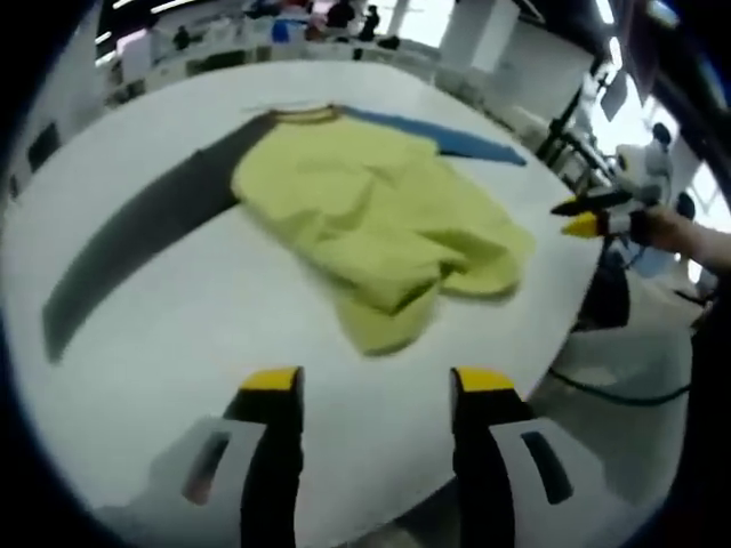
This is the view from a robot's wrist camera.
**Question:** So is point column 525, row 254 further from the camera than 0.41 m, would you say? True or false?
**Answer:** False.

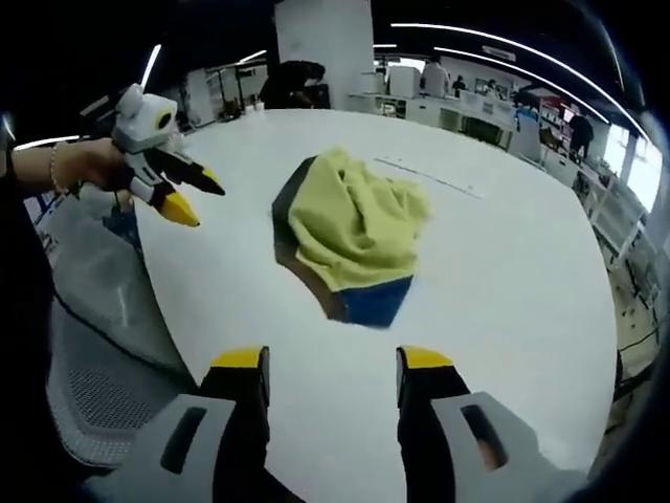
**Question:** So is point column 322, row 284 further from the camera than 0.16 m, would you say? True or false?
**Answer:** True.

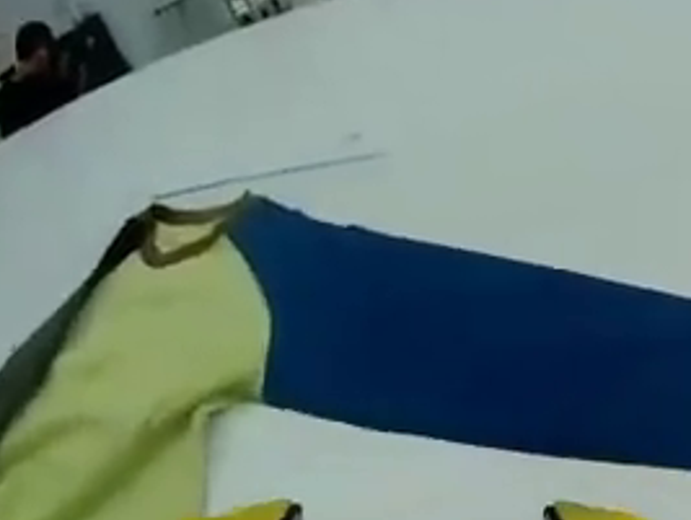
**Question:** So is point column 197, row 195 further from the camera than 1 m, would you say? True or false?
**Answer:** False.

